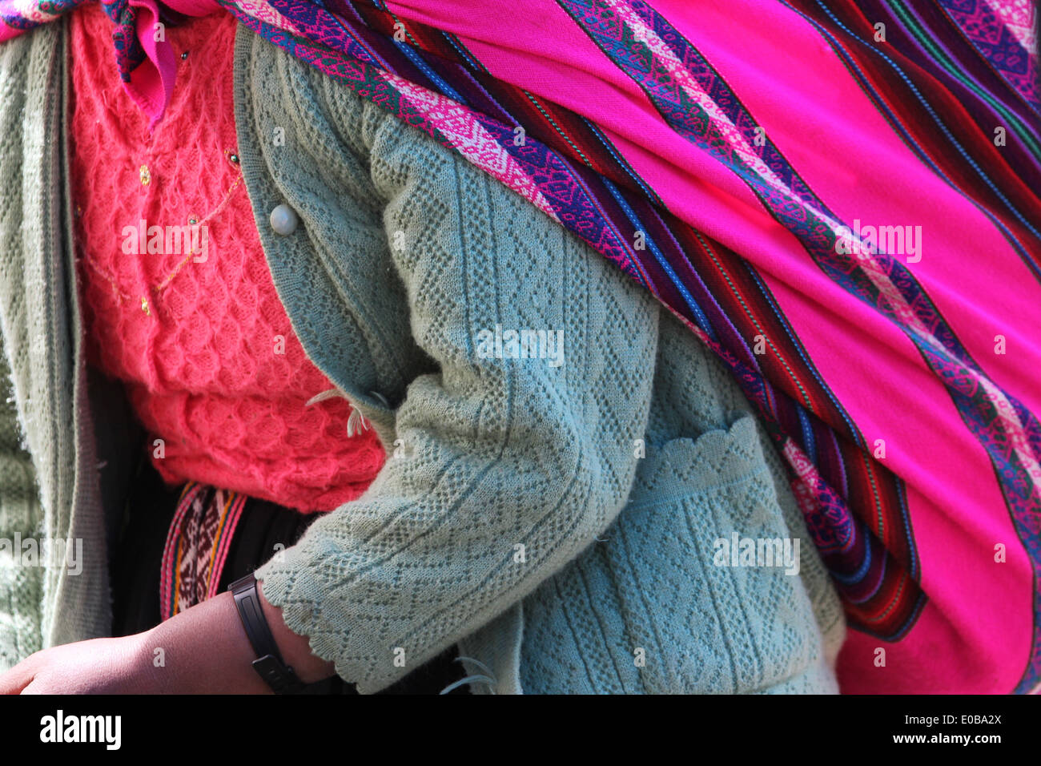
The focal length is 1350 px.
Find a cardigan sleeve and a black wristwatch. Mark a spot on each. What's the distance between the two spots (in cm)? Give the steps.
Cardigan sleeve: pixel (474, 419), depth ≈ 71.5 cm
Black wristwatch: pixel (263, 640), depth ≈ 74.2 cm
Gap in the image plane ≈ 16.9 cm
Depth gap = 74.2 - 71.5 = 2.7 cm
Total distance = √(gap in the image plane² + depth gap²) = √(16.9² + 2.7²) = 17.1 cm
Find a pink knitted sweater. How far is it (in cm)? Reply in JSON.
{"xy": [204, 308], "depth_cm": 80.4}
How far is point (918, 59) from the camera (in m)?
0.795
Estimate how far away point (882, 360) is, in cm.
77.9
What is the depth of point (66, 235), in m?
0.840
